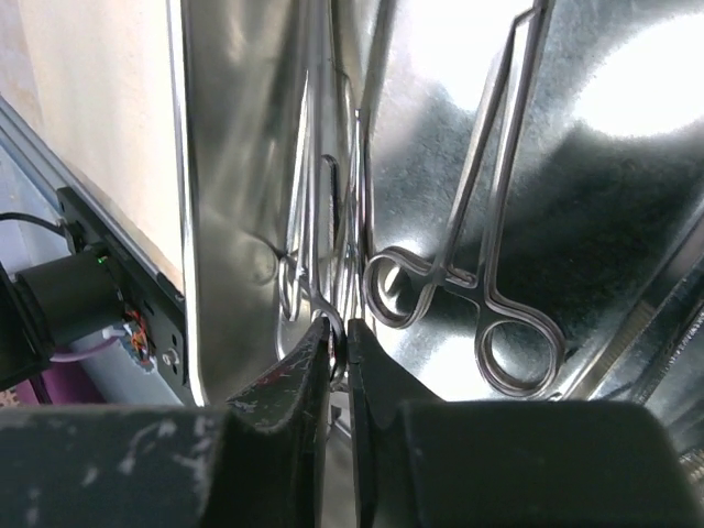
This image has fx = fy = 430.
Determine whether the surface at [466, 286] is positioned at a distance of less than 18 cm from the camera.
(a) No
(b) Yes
(b) Yes
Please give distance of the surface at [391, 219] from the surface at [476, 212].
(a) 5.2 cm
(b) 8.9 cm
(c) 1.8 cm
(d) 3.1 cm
(d) 3.1 cm
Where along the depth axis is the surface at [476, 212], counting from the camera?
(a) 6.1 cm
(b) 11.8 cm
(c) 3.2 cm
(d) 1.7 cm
(b) 11.8 cm
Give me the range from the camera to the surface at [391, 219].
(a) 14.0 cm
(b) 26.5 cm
(a) 14.0 cm
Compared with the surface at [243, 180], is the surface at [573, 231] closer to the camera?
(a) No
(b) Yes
(b) Yes
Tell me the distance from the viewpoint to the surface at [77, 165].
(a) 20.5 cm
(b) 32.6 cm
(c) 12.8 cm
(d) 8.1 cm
(b) 32.6 cm
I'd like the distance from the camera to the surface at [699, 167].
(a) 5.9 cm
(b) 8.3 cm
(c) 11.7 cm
(b) 8.3 cm
